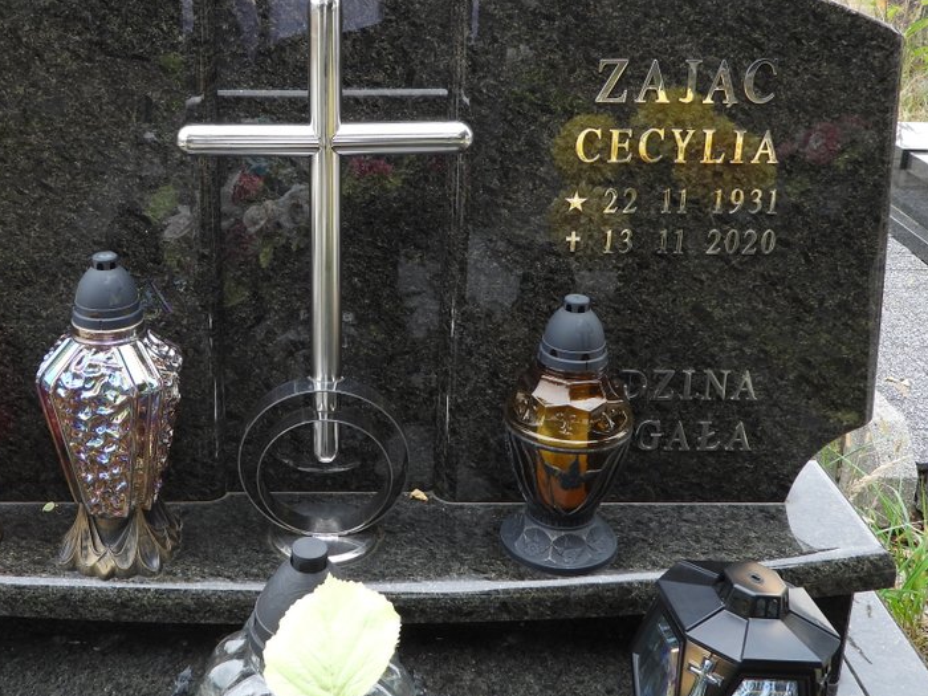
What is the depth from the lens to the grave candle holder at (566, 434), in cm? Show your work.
Edge pixels: (575, 294), (563, 573)
Real size parallel to the image plane ≈ 33.1 cm
Apparent size = √((575 - 563)² + (573 - 294)²) = 279 px
Focal length ≈ 1180 px
Depth = focal length × real size / apparent size = 1180 × 33.1 / 279 = 140.0 cm
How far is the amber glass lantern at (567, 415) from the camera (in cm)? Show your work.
Edge pixels: (575, 293), (563, 573)
Real size parallel to the image plane ≈ 33.3 cm
Apparent size = √((575 - 563)² + (573 - 293)²) = 280 px
Depth = focal length × real size / apparent size = 1180 × 33.3 / 280 = 140.3 cm
